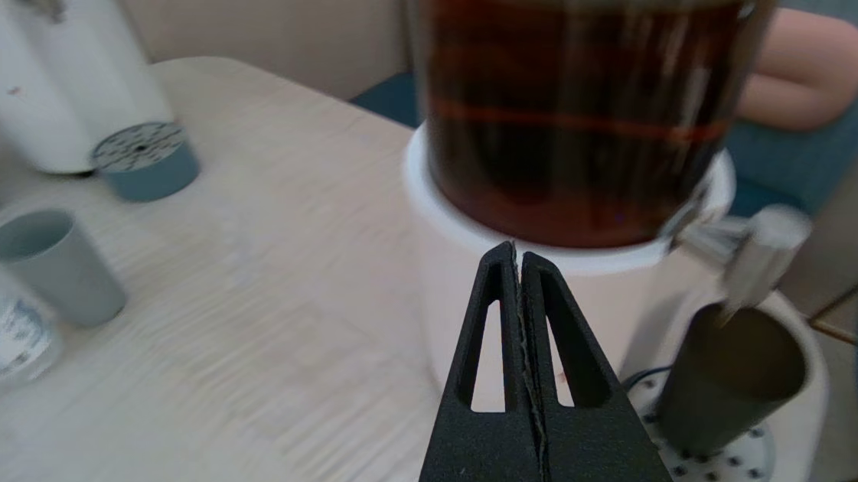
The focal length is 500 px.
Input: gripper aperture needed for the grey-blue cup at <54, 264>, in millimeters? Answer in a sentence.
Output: That'd be about 70 millimeters.
